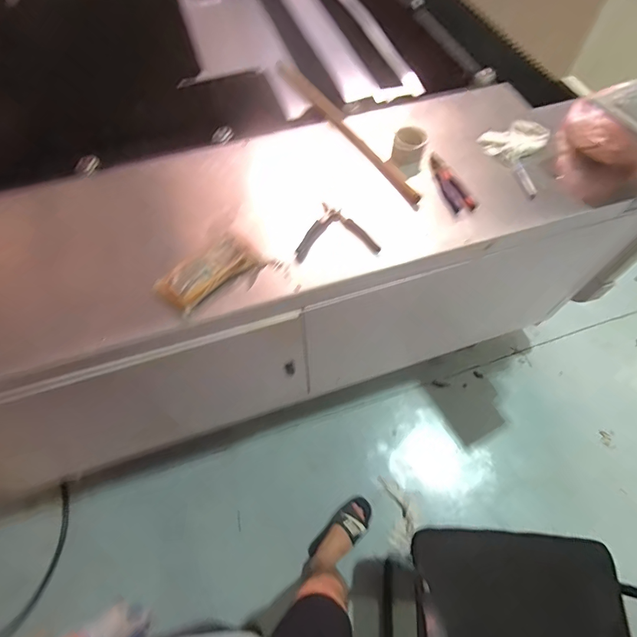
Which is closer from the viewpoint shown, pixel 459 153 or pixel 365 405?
pixel 459 153

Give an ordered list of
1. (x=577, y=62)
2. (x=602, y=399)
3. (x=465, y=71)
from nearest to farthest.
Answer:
(x=465, y=71) → (x=602, y=399) → (x=577, y=62)

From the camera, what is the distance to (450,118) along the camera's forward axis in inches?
40.53

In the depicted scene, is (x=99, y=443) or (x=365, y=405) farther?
(x=365, y=405)

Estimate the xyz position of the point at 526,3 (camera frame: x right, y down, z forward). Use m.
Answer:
(1.033, -1.563, 1.938)

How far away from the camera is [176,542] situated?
133.4cm

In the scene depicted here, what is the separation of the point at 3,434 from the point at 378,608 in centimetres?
112.9

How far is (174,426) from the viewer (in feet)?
3.711

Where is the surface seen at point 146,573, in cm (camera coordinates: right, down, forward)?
(-56.3, 83.5, 127.7)

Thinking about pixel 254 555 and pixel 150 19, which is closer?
pixel 254 555

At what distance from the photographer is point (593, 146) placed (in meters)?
0.907

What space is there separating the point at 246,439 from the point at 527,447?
106.9cm

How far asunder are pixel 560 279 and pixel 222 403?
108.1 centimetres

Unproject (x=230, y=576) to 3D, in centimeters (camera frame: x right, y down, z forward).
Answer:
(-29.5, 86.3, 130.4)

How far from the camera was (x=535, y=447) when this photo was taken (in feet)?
4.877

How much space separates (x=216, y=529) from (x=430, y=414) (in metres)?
0.880

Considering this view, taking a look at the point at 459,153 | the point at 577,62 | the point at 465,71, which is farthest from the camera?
the point at 577,62

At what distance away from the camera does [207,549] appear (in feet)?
4.389

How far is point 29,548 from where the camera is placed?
1352 millimetres

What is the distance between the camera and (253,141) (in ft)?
3.271

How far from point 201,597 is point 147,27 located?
2126 mm

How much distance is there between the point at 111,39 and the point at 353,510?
1.981m

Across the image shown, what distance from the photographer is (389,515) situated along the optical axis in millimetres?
1349
